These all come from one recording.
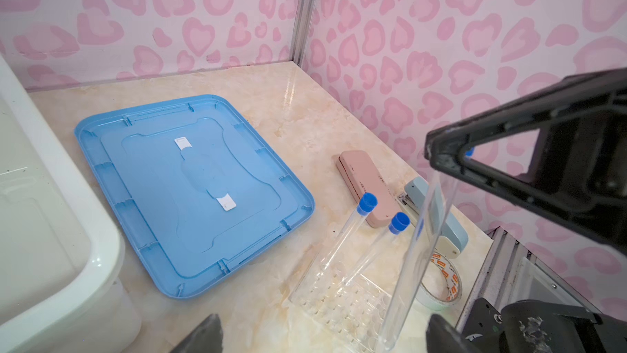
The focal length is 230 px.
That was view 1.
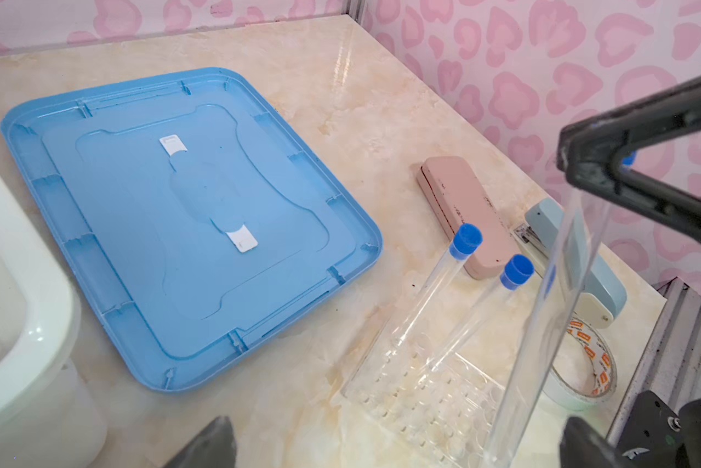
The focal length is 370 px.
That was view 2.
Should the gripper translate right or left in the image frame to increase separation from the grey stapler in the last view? Left.
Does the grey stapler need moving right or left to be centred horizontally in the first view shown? Left.
